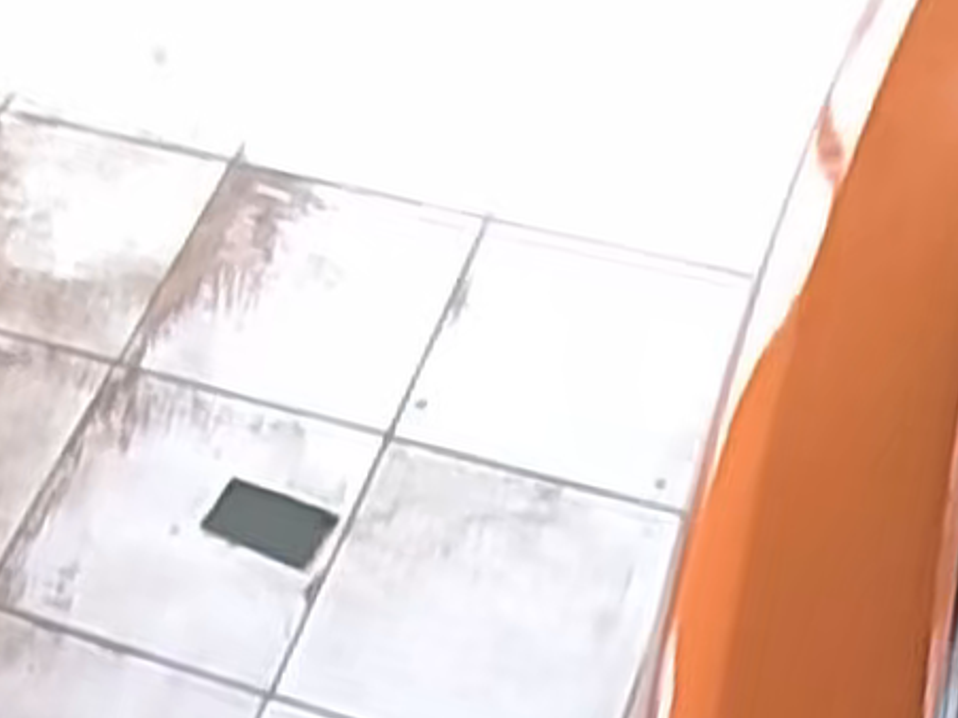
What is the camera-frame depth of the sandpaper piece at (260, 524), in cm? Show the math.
Edges: (214, 501), (324, 544)
Actual size parallel to the image plane: about 11.4 cm
Size in the image = sqrt((324 - 214)^2 + (544 - 501)^2) = 118 px
Focal length: about 1630 px
Depth = focal length * actual size / size in the image = 1630 * 11.4 / 118 = 157.5 cm
